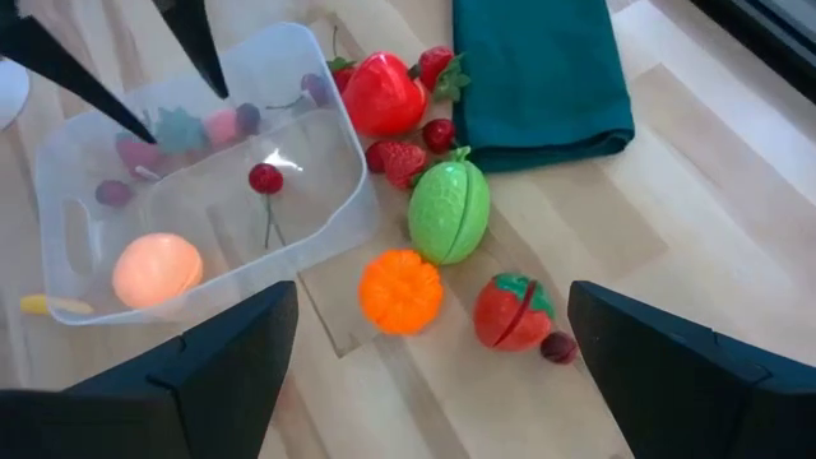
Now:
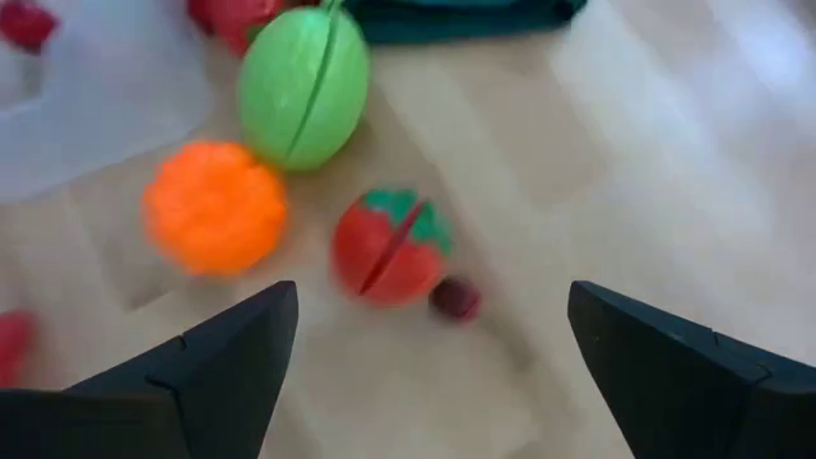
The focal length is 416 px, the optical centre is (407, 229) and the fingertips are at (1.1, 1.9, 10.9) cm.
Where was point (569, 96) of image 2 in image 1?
[626, 199]
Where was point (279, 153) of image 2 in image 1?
[441, 254]
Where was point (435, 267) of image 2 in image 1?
[544, 326]
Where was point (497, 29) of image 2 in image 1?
[569, 157]
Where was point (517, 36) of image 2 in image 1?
[582, 160]
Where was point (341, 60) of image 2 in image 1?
[476, 195]
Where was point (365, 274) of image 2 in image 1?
[500, 333]
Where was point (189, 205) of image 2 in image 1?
[390, 291]
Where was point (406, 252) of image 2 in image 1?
[527, 317]
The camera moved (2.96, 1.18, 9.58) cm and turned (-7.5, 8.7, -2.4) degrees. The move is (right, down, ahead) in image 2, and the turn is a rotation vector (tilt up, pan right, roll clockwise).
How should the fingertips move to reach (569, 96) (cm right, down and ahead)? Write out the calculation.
In image 1: (626, 199)
Lens distortion: small
With the camera's turn undone = (626, 199) rotated by (7.5, -8.7, 2.4) degrees = (556, 155)
Disparity in y = 155 - 96 = 59 px
Pixels from centre = 155 - 229 = -74 px
Depth = (focal length × move down - pixels from centre × move ahead) / disparity = (416 × 1.18 - (-74) × 9.58) / 59 = (490.88 - (-708.92)) / 59 = 1199.8 / 59 = 20.3 cm
Right of the camera = (x - centre x) × depth / focal length = (569 - 407) × 20.3 / 416 = 7.9 cm
Down from the camera = (y - centre y) × depth / focal length = (96 - 229) × 20.3 / 416 = -6.5 cm
Offset = (right, down, depth) - fingertips = (7.9, -6.5, 20.3) - (1.1, 1.9, 10.9) = (6.8, -8.4, 9.4) cm
Between the fingers? no
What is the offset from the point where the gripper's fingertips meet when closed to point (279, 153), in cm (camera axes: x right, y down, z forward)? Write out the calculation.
In image 1: (441, 254)
Lens distortion: small
With the camera's turn undone = (441, 254) rotated by (7.5, -8.7, 2.4) degrees = (378, 199)
Disparity in x = 378 - 279 = 99 px
Pixels from centre = 378 - 407 = -29 px
Depth = (focal length × move right - pixels from centre × move ahead) / disparity = (416 × 2.96 - (-29) × 9.58) / 99 = (1231.36 - (-277.82)) / 99 = 1509.18 / 99 = 15.2 cm
Right of the camera = (x - centre x) × depth / focal length = (279 - 407) × 15.2 / 416 = -4.7 cm
Down from the camera = (y - centre y) × depth / focal length = (153 - 229) × 15.2 / 416 = -2.8 cm
Offset = (right, down, depth) - fingertips = (-4.7, -2.8, 15.2) - (1.1, 1.9, 10.9) = (-5.8, -4.7, 4.3) cm
Between the fingers? no
